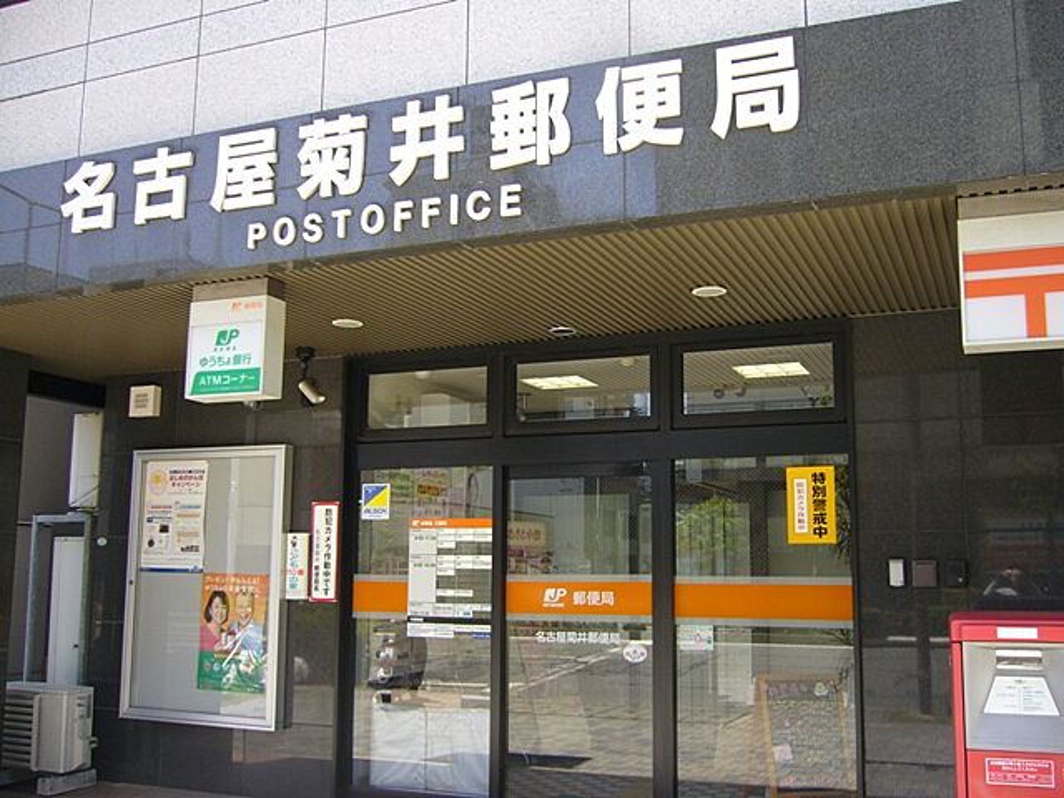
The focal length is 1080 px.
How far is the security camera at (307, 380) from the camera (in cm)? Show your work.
Edges: (300, 346), (316, 406)
Actual size ≈ 38.1 cm
Size in the image = √((316 − 300)² + (406 − 346)²) = 62 px
Depth = focal length × actual size / size in the image = 1080 × 38.1 / 62 = 663.7 cm
